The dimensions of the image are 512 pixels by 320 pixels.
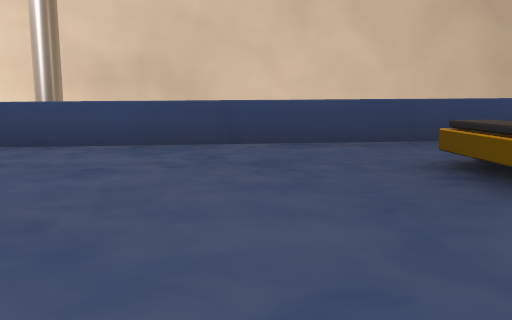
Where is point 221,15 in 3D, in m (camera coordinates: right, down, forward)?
(-0.147, -0.614, 1.936)

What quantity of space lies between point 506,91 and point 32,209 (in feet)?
7.426

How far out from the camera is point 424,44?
201.9cm

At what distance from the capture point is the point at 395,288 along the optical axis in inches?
5.03

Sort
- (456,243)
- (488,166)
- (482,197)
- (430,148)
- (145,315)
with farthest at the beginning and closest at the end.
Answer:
1. (430,148)
2. (488,166)
3. (482,197)
4. (456,243)
5. (145,315)

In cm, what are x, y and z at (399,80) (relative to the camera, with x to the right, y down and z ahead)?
(64.0, -35.5, 203.3)

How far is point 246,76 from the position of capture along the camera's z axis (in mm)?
1979

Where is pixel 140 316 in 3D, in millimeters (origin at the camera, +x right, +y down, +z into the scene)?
(-29, 39, 112)

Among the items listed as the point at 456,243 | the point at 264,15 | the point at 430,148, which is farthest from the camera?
the point at 264,15

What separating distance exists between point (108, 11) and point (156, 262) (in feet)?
6.418

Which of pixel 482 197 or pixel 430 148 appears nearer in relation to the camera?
pixel 482 197

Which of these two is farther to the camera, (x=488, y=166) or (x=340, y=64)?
(x=340, y=64)

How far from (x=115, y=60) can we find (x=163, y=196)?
1.820 meters

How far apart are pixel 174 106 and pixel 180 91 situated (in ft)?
4.889

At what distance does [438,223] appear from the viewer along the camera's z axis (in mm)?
193

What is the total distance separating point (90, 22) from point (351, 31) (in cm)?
111.0

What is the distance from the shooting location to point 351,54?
78.77 inches

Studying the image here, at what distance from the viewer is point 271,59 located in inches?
77.84

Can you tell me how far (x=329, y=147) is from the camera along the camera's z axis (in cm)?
48.2

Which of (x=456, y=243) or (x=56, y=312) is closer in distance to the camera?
(x=56, y=312)

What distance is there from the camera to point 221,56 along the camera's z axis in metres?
1.959

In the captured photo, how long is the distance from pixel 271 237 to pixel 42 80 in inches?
45.66

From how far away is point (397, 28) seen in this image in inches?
78.76
